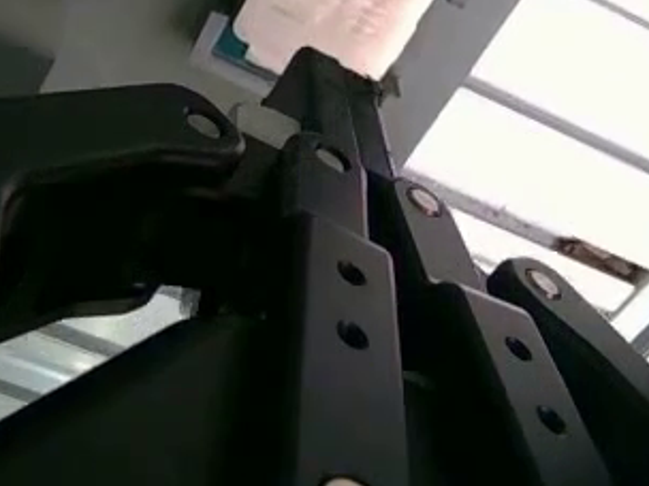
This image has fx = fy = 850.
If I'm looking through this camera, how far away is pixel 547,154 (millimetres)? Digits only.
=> 268
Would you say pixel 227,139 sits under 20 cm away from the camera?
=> yes
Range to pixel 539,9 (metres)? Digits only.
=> 0.237
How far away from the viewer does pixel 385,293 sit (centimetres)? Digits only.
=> 9.5
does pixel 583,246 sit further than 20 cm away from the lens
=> yes
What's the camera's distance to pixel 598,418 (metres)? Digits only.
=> 0.107
